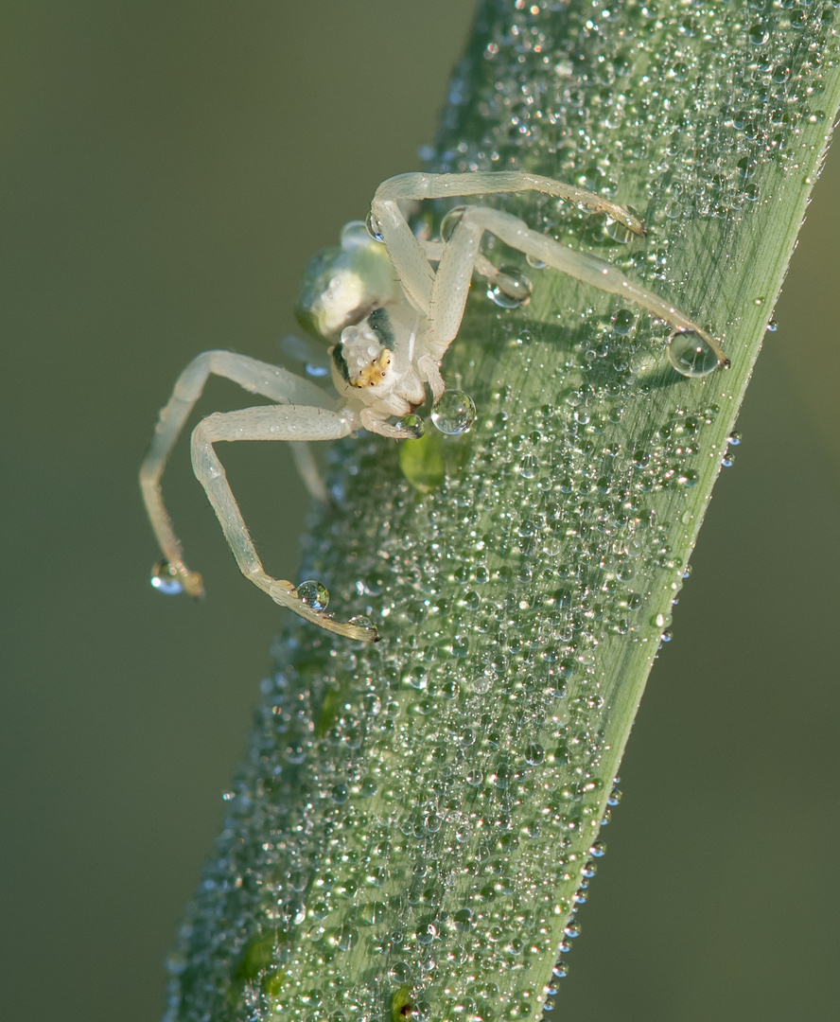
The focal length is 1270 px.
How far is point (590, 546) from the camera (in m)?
0.020
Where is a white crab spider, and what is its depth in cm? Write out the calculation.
Location: (369, 350)
Edge pixels: (156, 531), (573, 187)
Size in pixels = sqrt((573 - 156)^2 + (531 - 187)^2) = 541 px
Real size: about 1.1 cm
Distance from the camera = focal length * real size / size in pixels = 1270 * 1.1 / 541 = 2.6 cm
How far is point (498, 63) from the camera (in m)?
0.023
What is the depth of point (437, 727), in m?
0.020
